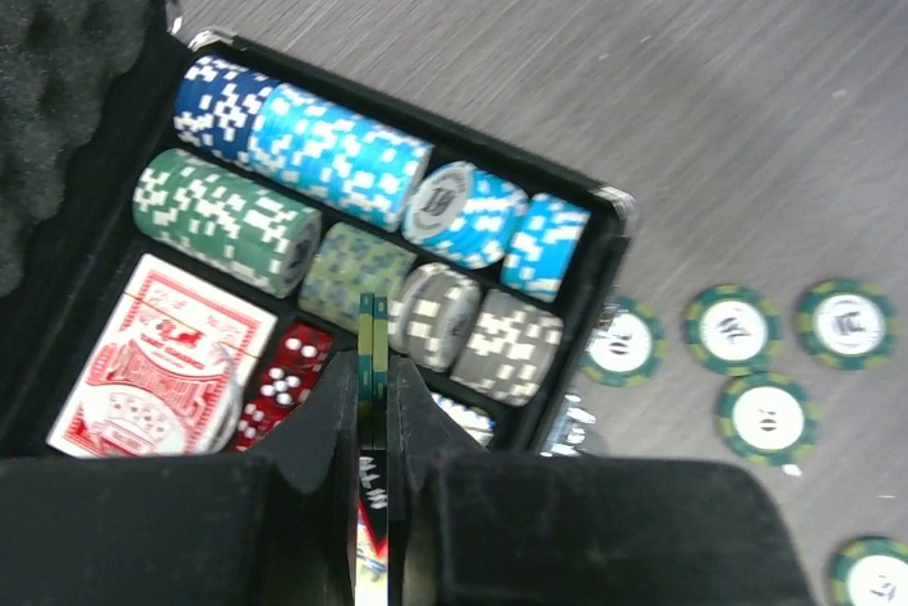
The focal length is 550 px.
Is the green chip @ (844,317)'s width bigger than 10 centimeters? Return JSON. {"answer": false}
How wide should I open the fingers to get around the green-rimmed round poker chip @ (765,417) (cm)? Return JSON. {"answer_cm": 4.4}
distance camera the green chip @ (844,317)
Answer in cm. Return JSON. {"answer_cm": 23.8}
